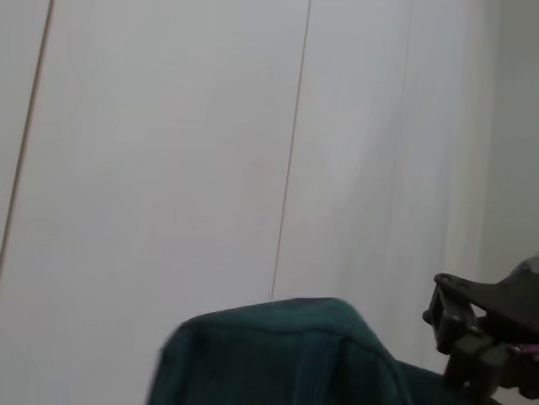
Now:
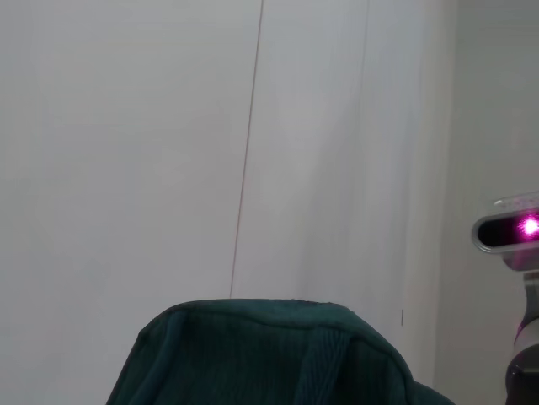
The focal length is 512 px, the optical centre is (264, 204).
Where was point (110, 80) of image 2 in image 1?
[164, 93]
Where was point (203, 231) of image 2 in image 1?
[246, 240]
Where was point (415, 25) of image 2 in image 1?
[457, 35]
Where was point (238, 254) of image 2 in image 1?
[279, 263]
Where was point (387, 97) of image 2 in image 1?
[428, 108]
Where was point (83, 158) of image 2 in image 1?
[138, 168]
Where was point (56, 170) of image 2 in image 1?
[113, 180]
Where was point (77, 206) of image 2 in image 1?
[131, 214]
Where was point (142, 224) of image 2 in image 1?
[190, 232]
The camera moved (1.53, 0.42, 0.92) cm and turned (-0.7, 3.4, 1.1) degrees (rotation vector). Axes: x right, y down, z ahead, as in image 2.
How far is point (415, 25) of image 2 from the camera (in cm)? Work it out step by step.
In image 1: (457, 35)
Lens distortion: small
Corrected for the turn = (457, 35) rotated by (0.7, -3.4, -1.1) degrees = (420, 28)
Shift in x = 420 - 415 = 5 px, too small to triangulate
Depth by eye ~ 124.4 cm
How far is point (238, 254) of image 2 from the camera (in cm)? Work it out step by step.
In image 1: (279, 263)
Lens distortion: small
Corrected for the turn = (279, 263) rotated by (0.7, -3.4, -1.1) degrees = (250, 257)
Shift in x = 250 - 238 = 12 px
Pixels from centre = 250 - 264 = -14 px
Depth = (focal length * move right - pixels from centre * move ahead) / shift = (512 * 1.53 - (-14) * 0.92) / 12 = (783.36 - (-12.88)) / 12 = 796.24 / 12 = 66.4 cm
